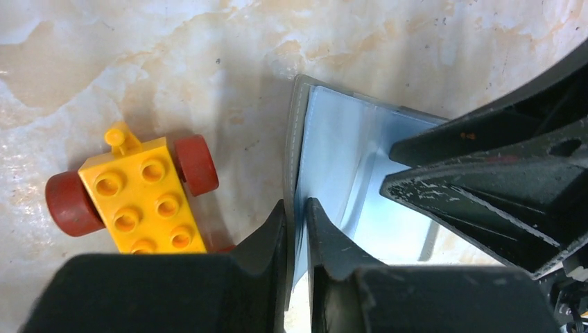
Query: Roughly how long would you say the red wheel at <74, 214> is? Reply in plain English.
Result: It's about 25 mm long.
